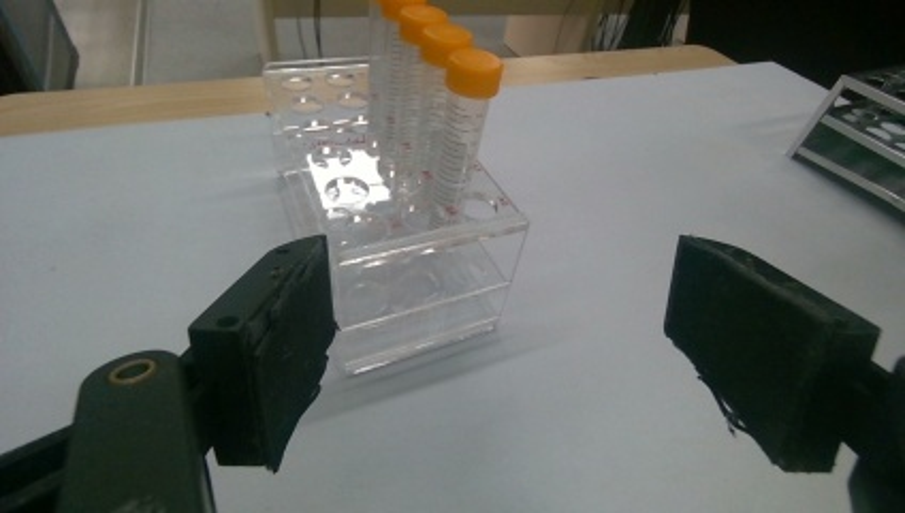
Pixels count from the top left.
How wide is the orange cap at (472, 65) where the fingers would close on it? Use millimeters.
20
Give the depth of the orange cap at (472, 65) relative to the camera. Use millimeters.
168
